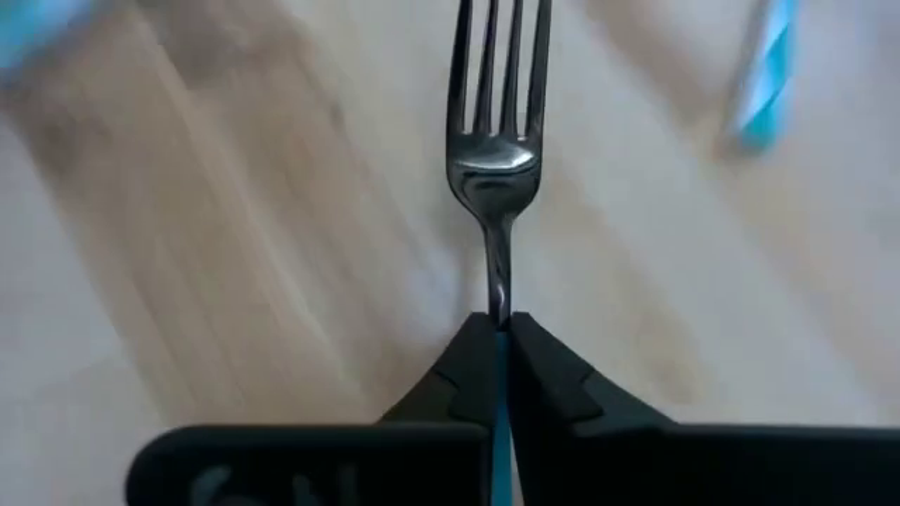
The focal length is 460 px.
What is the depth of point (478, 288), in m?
0.137
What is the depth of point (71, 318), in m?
0.118
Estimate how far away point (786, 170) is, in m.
0.166
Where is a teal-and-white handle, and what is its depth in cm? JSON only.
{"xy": [761, 113], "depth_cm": 16.2}
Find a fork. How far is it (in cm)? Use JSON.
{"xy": [495, 156], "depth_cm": 11.5}
